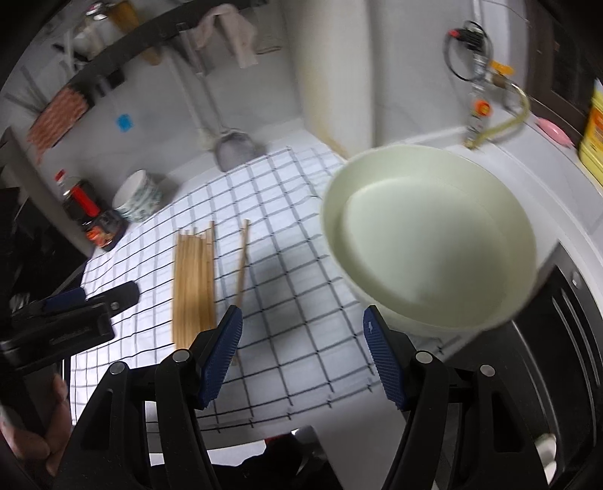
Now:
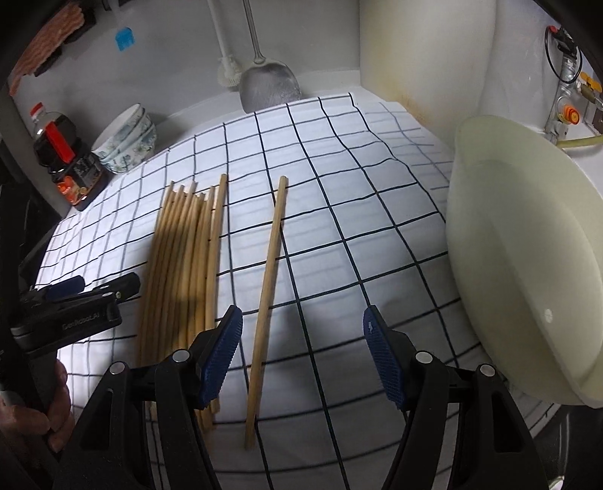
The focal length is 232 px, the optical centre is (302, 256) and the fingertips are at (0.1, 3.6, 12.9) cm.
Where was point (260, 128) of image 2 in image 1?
[232, 184]
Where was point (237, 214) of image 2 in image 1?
[222, 245]
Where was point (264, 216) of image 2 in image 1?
[238, 245]
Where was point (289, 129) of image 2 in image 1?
[250, 183]
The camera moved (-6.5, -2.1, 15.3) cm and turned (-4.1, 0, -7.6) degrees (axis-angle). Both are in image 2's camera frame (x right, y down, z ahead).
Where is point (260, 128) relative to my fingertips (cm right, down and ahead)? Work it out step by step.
In image 1: (232, 184)
Lens distortion: too large to triangulate
Depth ≈ 28.0 cm
Right of the camera ≈ -5.7 cm
Down from the camera ≈ -17.4 cm
Offset = (right, down, depth) - fingertips = (-5.7, -17.4, 28.0) - (0.1, 3.6, 12.9) = (-5.8, -21.0, 15.1) cm
Between the fingers? no
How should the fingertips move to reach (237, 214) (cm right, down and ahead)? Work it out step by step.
In image 1: (222, 245)
Lens distortion: too large to triangulate
Depth ≈ 21.6 cm
Right of the camera ≈ -6.3 cm
Down from the camera ≈ -4.0 cm
Offset = (right, down, depth) - fingertips = (-6.3, -4.0, 21.6) - (0.1, 3.6, 12.9) = (-6.4, -7.6, 8.7) cm
Between the fingers? no
